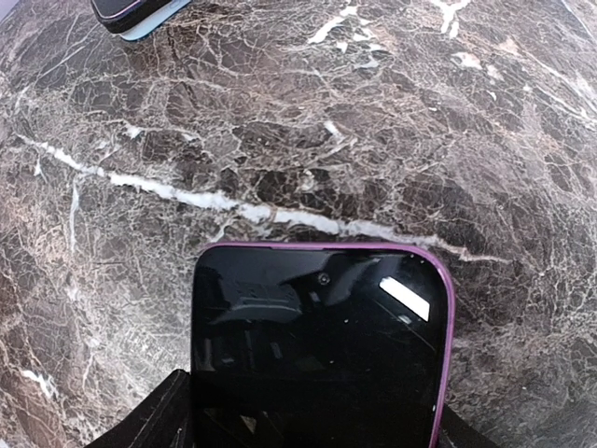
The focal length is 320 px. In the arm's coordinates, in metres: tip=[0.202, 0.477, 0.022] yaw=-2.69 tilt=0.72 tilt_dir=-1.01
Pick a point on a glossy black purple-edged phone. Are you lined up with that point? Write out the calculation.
Glossy black purple-edged phone: pixel (322, 341)
Where the gripper would land if it went straight down: (291, 387)
Gap right in the picture ≈ 0.010 m
Gap up in the picture ≈ 0.016 m
Picture right, in the arm's axes = (cos(yaw), sin(yaw)) = (cos(-2.69), sin(-2.69)) = (-0.900, -0.436)
Picture up, in the arm's axes = (-sin(yaw), cos(yaw)) = (0.436, -0.900)
Move = gap right × picture right + gap up × picture up = 0.010 × (-0.900, -0.436) + 0.016 × (0.436, -0.900) = (-0.002, -0.019) m
Goal = tip + move = (0.202, 0.477) + (-0.002, -0.019) = (0.200, 0.458) m
Distance to move = √((-0.002)² + (-0.019)²) = 0.019 m
Lined up (within 0.02 m)? 0.019 < 0.02, so yes
